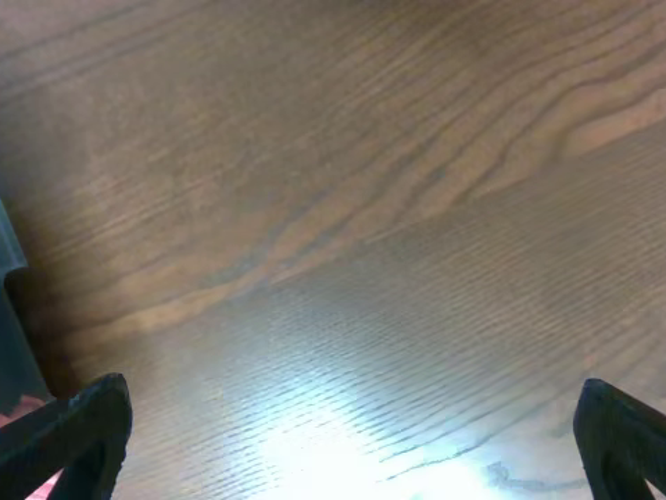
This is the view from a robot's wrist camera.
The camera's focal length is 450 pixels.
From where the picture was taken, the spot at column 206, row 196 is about 0.324 meters away.
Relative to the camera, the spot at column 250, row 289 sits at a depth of 0.326 meters.
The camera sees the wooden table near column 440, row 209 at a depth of 0.309 meters.
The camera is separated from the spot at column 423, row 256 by 0.312 meters.
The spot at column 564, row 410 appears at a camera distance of 0.311 meters.
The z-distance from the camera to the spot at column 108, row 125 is 0.327 meters.
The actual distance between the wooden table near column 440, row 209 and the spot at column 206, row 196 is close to 0.166 meters.
